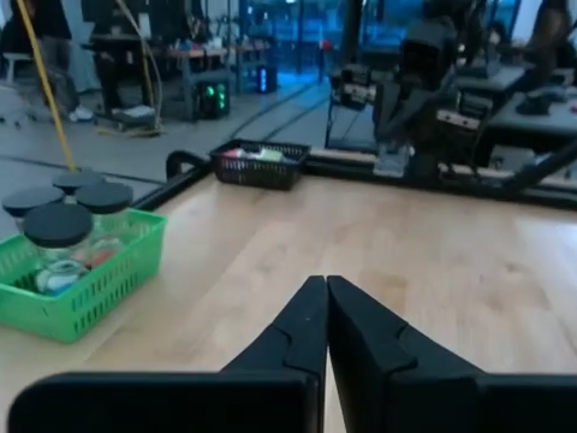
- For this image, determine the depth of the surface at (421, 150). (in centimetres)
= 65.2
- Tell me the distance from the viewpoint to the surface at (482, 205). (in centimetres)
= 60.7
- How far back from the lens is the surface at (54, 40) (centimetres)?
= 358.6
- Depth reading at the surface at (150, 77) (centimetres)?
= 408.8
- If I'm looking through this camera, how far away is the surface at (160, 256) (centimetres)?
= 41.1
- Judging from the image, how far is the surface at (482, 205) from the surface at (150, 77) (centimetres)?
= 415.7
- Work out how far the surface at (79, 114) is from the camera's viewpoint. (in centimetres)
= 403.1
